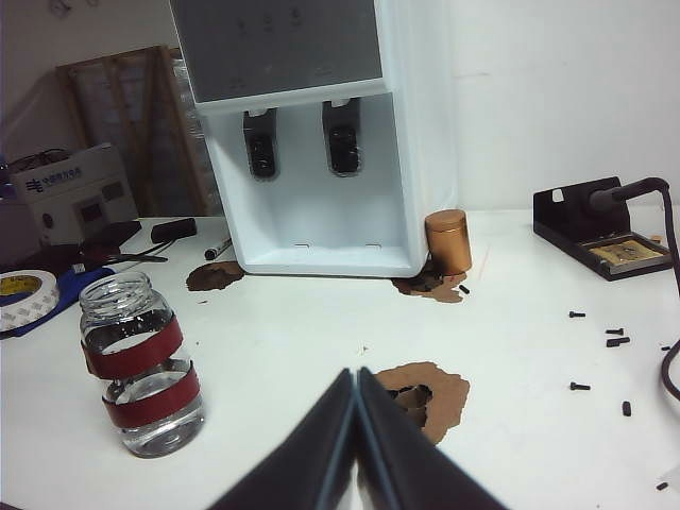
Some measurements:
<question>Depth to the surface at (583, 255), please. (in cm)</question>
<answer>The surface at (583, 255) sits about 52.7cm away.</answer>
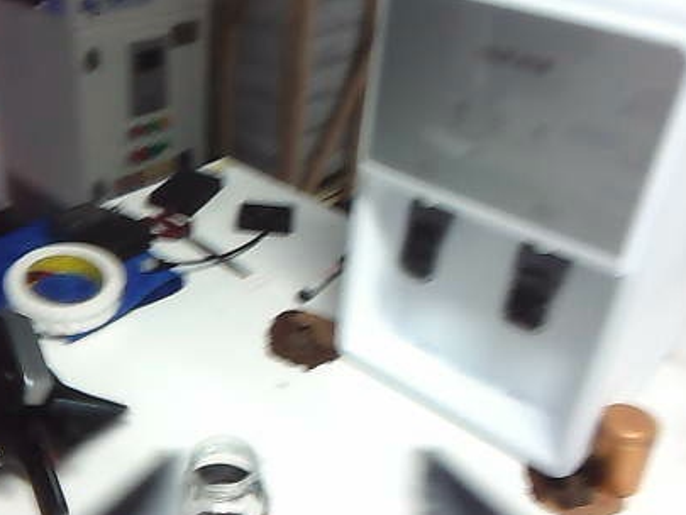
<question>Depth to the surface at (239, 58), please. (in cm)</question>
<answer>The surface at (239, 58) sits about 246.8cm away.</answer>
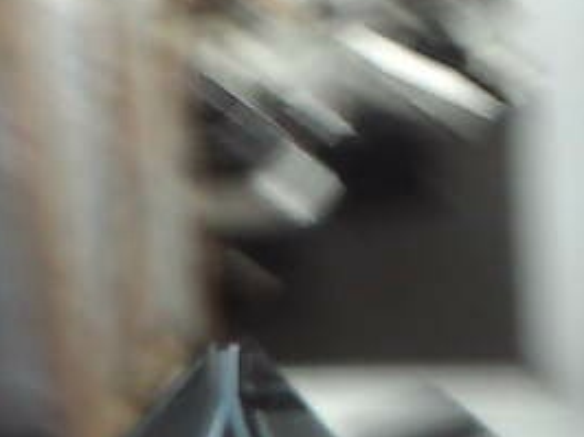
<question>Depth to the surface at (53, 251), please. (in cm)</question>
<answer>The surface at (53, 251) sits about 196.4cm away.</answer>
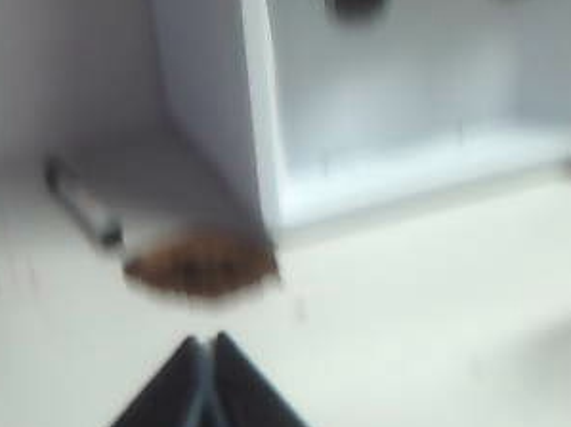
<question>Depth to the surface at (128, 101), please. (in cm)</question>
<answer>The surface at (128, 101) sits about 73.5cm away.</answer>
